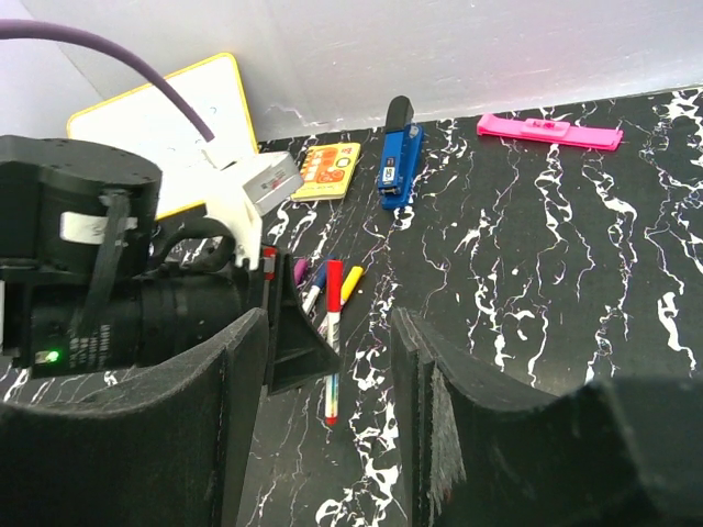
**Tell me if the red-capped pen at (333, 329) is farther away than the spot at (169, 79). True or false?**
false

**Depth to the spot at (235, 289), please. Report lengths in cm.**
It's 26.6 centimeters away.

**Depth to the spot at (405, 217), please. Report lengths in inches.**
Approximately 19.7 inches.

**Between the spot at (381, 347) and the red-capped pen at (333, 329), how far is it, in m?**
Close to 0.084 meters.

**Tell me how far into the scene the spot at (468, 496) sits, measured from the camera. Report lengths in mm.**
About 68 millimeters.

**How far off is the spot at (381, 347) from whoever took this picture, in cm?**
40.8 centimeters or so.

